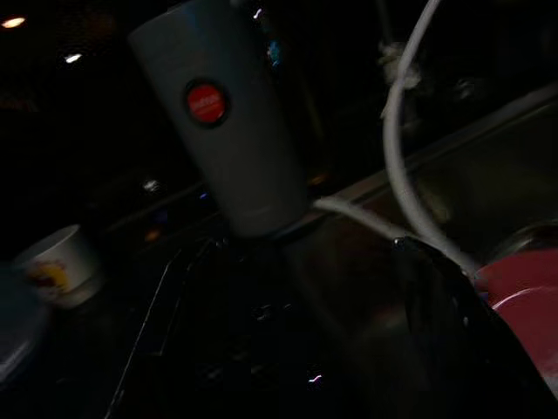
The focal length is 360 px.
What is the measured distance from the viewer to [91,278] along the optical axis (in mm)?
443

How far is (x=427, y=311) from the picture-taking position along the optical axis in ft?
0.27

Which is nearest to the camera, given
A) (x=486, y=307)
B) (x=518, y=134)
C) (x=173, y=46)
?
(x=486, y=307)

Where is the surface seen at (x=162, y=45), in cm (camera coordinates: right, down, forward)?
(-11.2, -15.2, 33.1)

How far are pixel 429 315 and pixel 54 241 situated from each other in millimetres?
467

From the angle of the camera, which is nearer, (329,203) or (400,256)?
(400,256)

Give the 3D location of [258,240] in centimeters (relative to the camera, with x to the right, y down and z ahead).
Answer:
(-2.9, 3.9, 43.6)

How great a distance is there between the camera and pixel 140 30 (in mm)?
334

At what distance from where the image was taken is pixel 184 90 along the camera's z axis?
343 mm

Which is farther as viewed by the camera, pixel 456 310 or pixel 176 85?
pixel 176 85

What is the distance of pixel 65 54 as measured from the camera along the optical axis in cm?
42.5

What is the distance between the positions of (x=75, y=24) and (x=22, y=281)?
0.30m

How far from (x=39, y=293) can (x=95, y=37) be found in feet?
1.01

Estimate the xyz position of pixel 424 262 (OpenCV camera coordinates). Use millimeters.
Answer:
(34, 13, 85)

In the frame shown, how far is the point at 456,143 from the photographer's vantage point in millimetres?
490

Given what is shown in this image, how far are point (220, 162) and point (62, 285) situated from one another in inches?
9.70

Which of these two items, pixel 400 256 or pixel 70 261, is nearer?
pixel 400 256

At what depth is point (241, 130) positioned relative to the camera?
364mm

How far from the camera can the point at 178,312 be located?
2.85 inches

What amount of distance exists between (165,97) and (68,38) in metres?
0.18

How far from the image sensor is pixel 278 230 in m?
0.43

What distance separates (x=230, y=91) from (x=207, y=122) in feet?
0.12

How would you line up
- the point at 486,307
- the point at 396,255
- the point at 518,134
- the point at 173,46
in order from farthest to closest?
the point at 518,134
the point at 173,46
the point at 396,255
the point at 486,307
